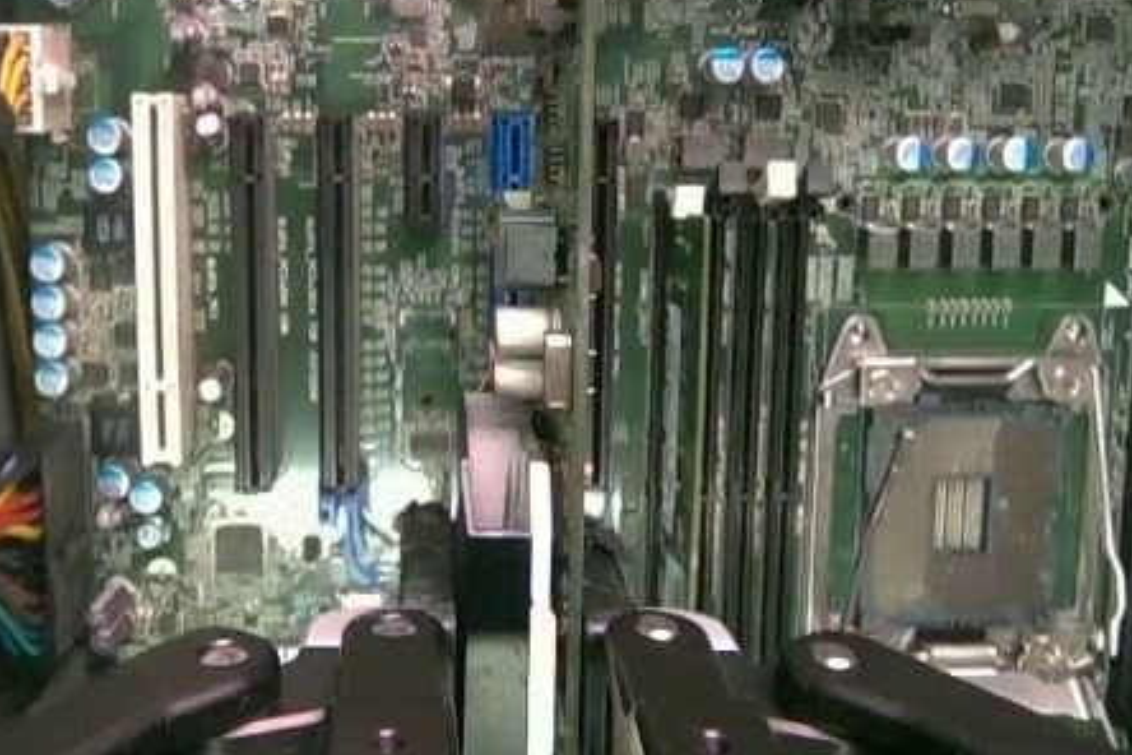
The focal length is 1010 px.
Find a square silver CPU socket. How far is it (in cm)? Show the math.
Position in the image: (972, 498)
Opposite edges: (814, 474), (1095, 484)
Span in pixels = √((1095 - 814)² + (484 - 474)²) = 281 px
Actual span ≈ 7.4 cm
Depth = focal length × actual span / span in pixels = 1010 × 7.4 / 281 = 26.6 cm
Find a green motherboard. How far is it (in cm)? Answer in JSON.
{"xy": [409, 75], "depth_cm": 24.0}
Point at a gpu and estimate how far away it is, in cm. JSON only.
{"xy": [508, 544], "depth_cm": 12.3}
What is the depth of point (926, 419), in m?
0.250
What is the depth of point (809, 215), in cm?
23.5
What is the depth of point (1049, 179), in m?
0.247
